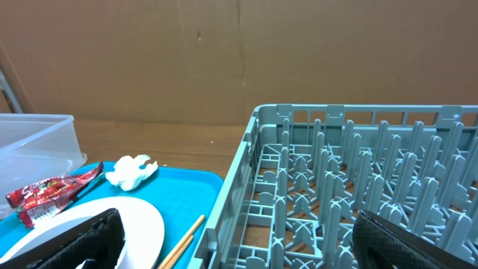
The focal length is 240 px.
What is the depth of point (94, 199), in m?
0.40
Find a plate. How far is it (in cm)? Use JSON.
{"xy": [142, 219], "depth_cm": 32.7}
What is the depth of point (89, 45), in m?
0.66
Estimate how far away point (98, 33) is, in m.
0.64
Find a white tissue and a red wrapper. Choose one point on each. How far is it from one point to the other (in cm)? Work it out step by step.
White tissue: pixel (128, 175), depth ≈ 40.7 cm
Red wrapper: pixel (39, 200), depth ≈ 35.6 cm
Offset in the image plane ≈ 11.4 cm
Depth offset = 40.7 - 35.6 = 5.1 cm
Total distance = √(offset in the image plane² + depth offset²) = √(11.4² + 5.1²) = 12.5 cm
